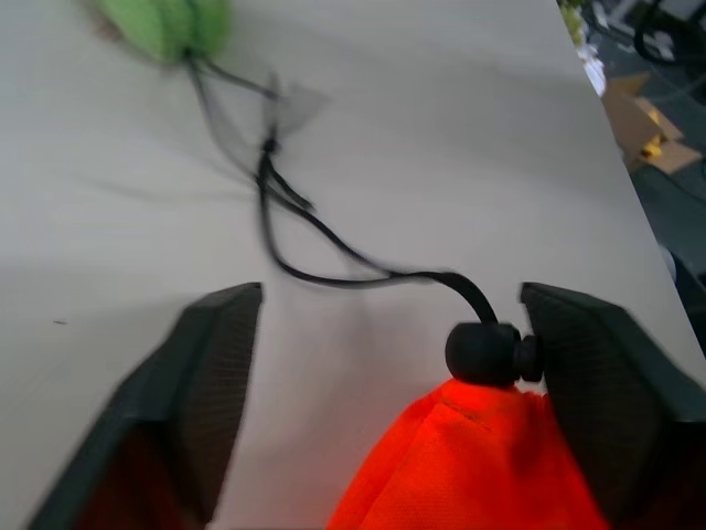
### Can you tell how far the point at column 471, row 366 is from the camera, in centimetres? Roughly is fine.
9 cm

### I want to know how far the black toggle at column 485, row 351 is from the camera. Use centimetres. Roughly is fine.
9 cm

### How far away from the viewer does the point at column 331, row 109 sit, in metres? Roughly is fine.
0.18 m

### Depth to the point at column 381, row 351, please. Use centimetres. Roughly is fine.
13 cm

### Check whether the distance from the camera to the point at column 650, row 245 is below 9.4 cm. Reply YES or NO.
NO

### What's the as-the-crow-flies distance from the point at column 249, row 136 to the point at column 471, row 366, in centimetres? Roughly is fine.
11 cm

